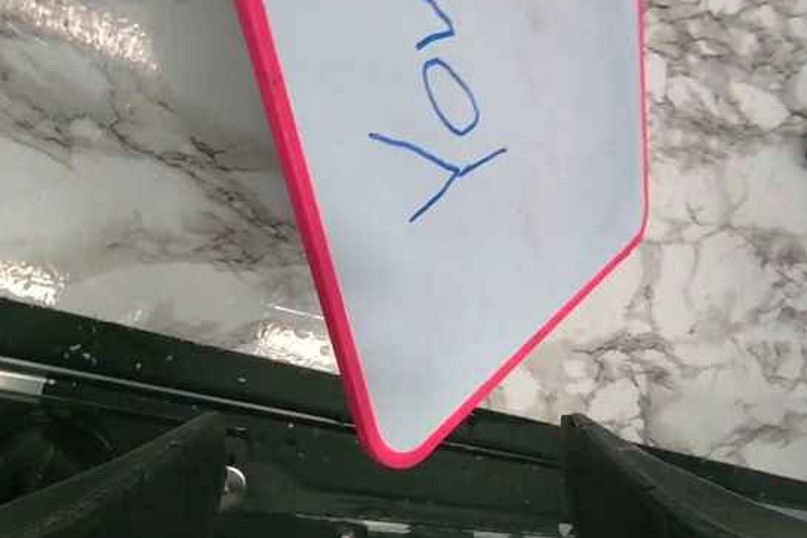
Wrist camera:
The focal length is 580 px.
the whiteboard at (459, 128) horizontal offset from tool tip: Right: 0.02 m.
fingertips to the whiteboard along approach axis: 0.12 m.
